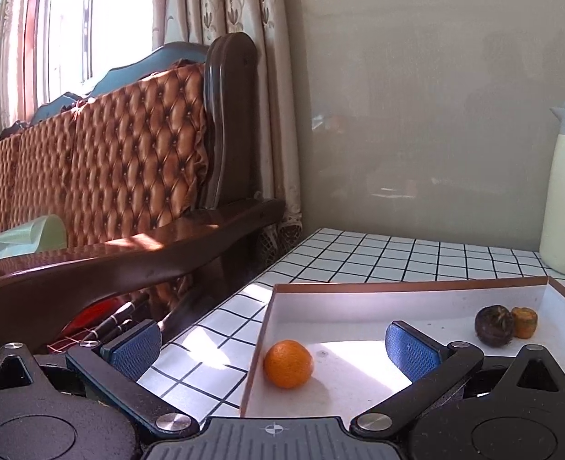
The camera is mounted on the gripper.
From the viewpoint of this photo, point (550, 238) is 43.1cm away.
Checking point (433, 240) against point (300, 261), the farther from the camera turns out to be point (433, 240).
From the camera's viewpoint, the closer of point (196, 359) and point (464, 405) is point (464, 405).
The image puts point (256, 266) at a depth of 67.3cm.
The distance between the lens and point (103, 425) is 5.2cm.
